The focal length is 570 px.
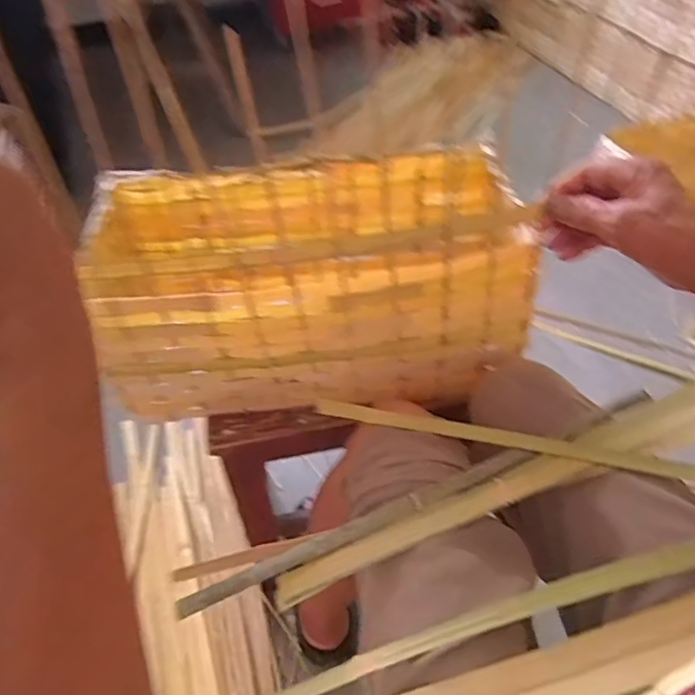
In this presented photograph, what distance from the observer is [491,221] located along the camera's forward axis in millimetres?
462

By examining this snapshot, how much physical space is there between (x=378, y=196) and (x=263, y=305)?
23.8 centimetres

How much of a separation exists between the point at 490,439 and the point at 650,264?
0.583ft

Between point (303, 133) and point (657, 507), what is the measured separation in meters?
1.90

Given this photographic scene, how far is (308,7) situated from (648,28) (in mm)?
1291

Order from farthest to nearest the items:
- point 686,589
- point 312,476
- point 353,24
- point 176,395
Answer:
1. point 353,24
2. point 312,476
3. point 176,395
4. point 686,589

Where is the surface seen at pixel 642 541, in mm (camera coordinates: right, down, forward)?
(216, 142, 414)

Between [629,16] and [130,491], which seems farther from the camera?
[629,16]

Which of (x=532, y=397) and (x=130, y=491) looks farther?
(x=130, y=491)

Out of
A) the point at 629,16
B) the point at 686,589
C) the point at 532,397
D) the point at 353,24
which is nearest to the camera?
the point at 686,589

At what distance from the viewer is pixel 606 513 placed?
1.395 ft

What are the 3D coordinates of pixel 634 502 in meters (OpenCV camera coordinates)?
(0.216, 0.116, 0.425)

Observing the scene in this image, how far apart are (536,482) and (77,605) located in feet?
1.12

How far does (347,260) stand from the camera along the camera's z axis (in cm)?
45.0

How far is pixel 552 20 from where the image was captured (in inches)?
85.86

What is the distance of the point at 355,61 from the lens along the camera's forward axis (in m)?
2.51

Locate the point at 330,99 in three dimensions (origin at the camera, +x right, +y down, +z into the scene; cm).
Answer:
(-7.9, -113.8, 259.2)

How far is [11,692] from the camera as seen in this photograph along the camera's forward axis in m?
0.17

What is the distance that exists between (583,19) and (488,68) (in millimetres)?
357

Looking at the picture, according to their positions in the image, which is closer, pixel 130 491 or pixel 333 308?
pixel 333 308

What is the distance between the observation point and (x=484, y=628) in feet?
1.23

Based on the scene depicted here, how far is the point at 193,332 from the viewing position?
1.640 feet

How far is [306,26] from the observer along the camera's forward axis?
91.46 inches
